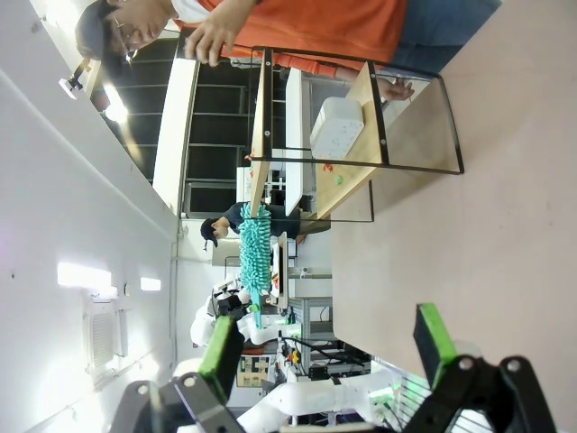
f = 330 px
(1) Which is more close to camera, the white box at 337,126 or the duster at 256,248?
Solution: the white box
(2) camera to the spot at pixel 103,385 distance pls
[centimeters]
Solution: 285.9 cm
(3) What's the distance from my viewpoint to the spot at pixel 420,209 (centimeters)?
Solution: 66.5 cm
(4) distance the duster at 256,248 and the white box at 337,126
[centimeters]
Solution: 47.3 cm
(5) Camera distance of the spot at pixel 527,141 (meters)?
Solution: 0.348 m
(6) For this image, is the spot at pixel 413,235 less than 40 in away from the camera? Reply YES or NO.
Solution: YES
